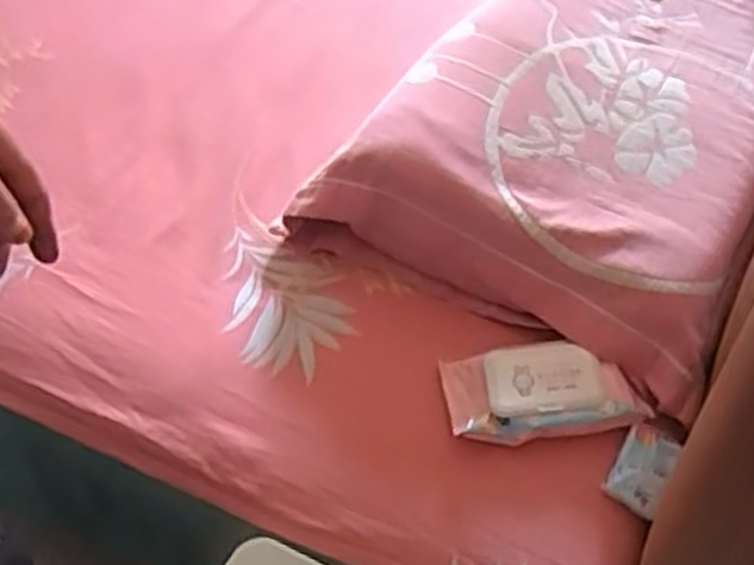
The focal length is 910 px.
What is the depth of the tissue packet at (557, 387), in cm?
76.1
